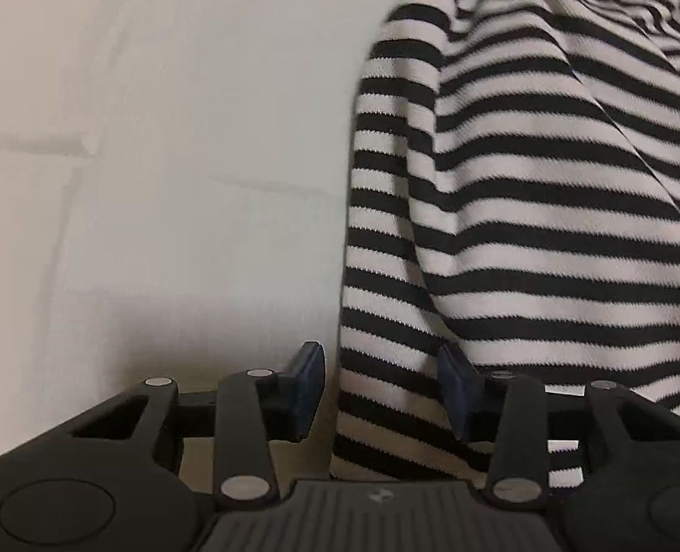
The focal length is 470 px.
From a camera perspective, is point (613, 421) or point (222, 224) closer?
point (613, 421)

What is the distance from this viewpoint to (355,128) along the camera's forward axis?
174 mm

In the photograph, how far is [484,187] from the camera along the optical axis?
157 millimetres

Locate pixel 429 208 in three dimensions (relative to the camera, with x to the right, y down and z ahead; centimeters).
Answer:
(3.1, -2.4, 16.1)

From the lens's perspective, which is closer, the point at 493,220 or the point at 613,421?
the point at 613,421

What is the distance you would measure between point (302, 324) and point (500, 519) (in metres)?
0.114

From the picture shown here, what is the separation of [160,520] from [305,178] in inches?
5.32

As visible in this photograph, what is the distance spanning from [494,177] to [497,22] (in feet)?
0.235

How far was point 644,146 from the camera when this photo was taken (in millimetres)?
164

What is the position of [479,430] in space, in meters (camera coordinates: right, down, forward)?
(0.031, 0.036, 0.099)

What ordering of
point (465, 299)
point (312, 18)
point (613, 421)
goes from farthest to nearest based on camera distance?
point (312, 18), point (465, 299), point (613, 421)

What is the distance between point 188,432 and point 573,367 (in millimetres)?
122

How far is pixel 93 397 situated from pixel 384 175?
5.35 inches

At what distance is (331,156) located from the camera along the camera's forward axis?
17.2 centimetres

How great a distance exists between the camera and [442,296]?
0.155 meters

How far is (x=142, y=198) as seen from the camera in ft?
0.531

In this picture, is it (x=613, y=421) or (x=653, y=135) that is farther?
(x=653, y=135)

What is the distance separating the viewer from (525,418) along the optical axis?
0.081 metres

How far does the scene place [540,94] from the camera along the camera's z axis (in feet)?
0.495

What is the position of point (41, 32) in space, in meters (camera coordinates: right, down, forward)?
(-0.149, -0.112, 0.167)

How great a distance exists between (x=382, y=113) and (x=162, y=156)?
0.283ft

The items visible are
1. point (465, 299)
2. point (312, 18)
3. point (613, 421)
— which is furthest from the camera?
point (312, 18)

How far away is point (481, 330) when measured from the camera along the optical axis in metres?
0.149
